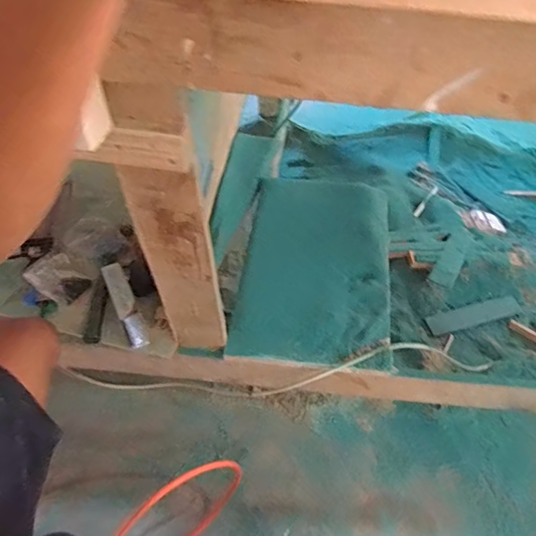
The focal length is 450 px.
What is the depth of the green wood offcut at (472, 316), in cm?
109.2
